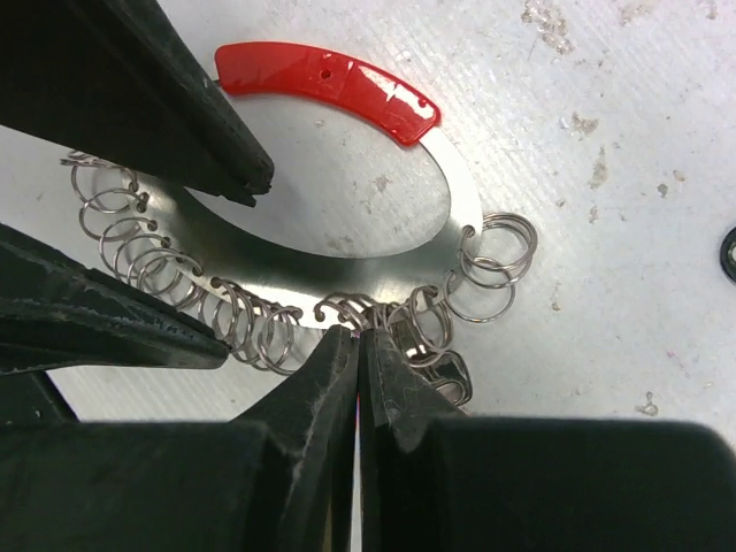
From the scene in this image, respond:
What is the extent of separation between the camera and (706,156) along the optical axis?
0.157m

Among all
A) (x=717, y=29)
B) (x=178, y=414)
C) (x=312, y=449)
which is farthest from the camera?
(x=178, y=414)

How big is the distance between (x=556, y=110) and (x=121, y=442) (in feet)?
0.541

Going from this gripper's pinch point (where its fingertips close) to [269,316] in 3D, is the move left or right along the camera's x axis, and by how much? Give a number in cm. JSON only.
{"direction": "left", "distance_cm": 3.3}

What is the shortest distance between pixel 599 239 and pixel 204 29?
0.514 ft

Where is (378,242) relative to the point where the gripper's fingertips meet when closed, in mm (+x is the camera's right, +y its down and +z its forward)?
(7, -30, 25)

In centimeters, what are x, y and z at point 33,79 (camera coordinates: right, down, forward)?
(-6.9, -4.0, 10.1)

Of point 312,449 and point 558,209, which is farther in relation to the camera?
point 558,209

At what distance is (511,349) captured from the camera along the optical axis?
0.170 metres

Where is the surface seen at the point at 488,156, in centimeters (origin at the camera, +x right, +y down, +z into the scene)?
(4.0, -4.0, 16.7)

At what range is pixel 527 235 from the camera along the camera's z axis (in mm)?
166

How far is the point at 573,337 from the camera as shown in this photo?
6.55 inches

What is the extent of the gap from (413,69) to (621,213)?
8.4 cm

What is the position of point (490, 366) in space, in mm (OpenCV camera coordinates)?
(42, 31, 171)

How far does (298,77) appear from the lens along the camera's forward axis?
6.77 inches

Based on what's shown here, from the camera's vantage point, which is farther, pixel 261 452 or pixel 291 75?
pixel 291 75

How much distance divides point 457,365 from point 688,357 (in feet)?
0.245

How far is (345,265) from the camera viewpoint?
6.94 inches

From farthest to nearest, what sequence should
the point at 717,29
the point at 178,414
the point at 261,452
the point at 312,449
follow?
1. the point at 178,414
2. the point at 717,29
3. the point at 312,449
4. the point at 261,452

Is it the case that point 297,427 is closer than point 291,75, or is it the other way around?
point 297,427

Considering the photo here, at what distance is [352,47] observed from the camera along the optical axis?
0.564 ft

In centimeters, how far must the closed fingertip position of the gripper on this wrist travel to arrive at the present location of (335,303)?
3.2

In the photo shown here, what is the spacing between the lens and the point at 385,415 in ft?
0.259

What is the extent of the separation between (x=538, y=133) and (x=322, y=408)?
12.4 cm

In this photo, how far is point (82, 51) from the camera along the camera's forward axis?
0.093 meters

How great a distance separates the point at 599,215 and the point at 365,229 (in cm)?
7.8

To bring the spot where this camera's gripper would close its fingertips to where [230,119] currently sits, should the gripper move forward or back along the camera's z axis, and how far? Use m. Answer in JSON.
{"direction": "back", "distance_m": 0.037}
